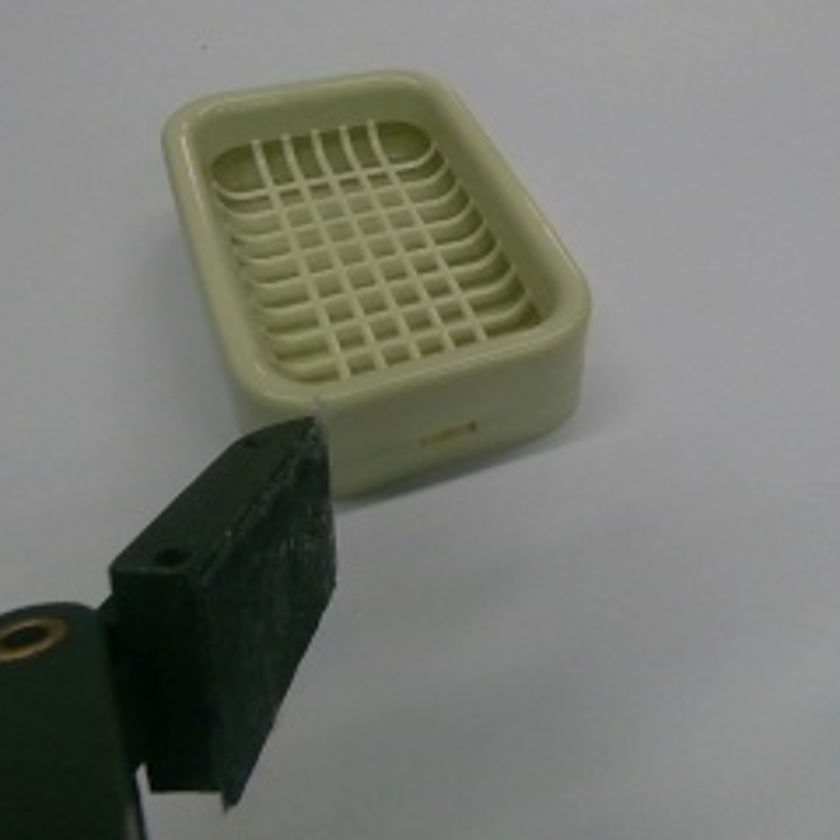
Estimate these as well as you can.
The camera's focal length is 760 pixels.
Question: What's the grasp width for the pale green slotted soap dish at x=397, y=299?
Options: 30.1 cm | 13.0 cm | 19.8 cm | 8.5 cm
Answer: 8.5 cm

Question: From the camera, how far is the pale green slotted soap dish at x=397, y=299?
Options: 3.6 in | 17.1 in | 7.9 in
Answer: 7.9 in

